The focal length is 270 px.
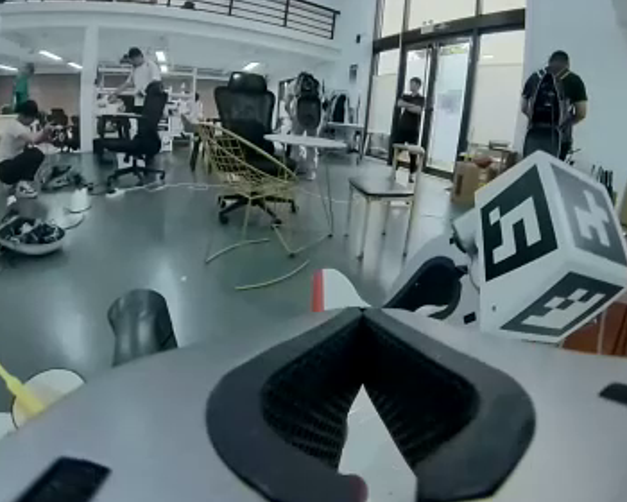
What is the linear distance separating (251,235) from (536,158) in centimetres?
173.6

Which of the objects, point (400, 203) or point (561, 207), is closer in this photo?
point (561, 207)

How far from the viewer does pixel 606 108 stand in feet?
4.841

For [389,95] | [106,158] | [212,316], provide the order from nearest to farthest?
1. [212,316]
2. [106,158]
3. [389,95]

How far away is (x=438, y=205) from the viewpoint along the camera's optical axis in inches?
104.35

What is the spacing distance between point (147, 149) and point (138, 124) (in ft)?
0.927

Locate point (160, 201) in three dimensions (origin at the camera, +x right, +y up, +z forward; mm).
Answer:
(-1289, 357, 2151)

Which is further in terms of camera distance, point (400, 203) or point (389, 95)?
point (389, 95)

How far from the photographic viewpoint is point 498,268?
0.408 feet

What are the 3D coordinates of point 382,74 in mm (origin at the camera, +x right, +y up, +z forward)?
(1282, 3396, 4372)

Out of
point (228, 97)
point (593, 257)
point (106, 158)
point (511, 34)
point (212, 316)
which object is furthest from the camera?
point (106, 158)

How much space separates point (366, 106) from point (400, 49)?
4.411 feet

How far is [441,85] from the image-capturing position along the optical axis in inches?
135.81

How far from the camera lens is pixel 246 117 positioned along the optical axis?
1.902m

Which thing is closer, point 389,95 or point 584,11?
point 584,11

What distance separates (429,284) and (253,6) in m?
5.996

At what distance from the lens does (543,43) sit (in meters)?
1.730

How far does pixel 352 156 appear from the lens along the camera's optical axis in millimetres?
4855

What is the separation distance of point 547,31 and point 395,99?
9.528 feet

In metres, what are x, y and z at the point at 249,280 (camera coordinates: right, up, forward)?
(-0.308, -0.148, 1.352)

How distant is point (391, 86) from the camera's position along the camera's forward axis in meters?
4.269

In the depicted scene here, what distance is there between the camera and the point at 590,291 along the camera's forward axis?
92mm

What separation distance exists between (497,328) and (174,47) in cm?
609.4
